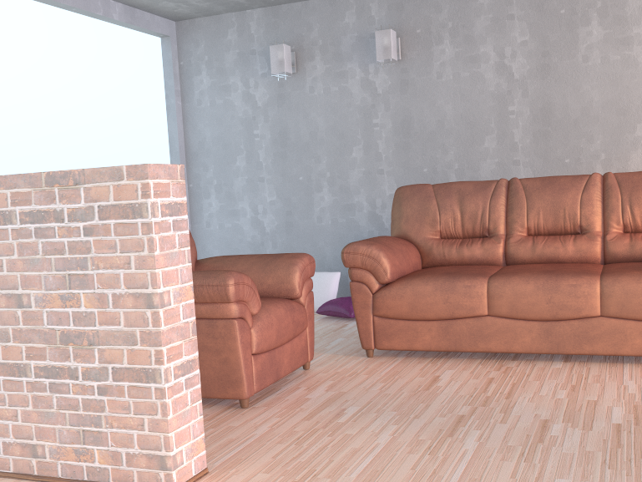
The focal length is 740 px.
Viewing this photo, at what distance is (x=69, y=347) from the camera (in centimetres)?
248

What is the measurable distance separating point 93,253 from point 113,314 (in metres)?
0.21

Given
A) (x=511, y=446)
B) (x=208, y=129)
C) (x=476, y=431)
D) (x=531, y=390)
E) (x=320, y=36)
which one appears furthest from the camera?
(x=208, y=129)

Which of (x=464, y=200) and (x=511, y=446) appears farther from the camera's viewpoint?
(x=464, y=200)

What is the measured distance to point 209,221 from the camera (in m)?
6.47

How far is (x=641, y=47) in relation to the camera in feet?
16.5

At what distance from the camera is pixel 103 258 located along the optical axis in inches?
94.4

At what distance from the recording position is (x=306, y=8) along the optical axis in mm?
5960

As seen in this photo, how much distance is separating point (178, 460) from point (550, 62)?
4081 mm

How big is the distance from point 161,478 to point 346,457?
2.10 feet

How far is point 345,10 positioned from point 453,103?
1.15 m

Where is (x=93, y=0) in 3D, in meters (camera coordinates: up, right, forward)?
(1.74, -1.65, 5.48)

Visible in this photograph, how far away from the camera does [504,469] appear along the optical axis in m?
2.39

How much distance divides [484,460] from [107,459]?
1.26 metres

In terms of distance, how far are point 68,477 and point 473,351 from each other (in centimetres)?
216

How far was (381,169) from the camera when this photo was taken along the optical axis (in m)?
5.82

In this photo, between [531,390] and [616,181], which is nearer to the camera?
[531,390]

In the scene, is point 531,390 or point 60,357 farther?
point 531,390

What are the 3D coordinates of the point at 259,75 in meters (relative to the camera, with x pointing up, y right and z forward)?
(1.36, -0.51, 6.17)

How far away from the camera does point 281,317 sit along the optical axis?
357cm

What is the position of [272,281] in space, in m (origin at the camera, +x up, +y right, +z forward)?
(-0.21, -0.25, 3.83)

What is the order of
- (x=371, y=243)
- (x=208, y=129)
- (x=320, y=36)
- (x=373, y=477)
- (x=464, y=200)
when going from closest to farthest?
(x=373, y=477)
(x=371, y=243)
(x=464, y=200)
(x=320, y=36)
(x=208, y=129)

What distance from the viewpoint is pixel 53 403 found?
8.30ft
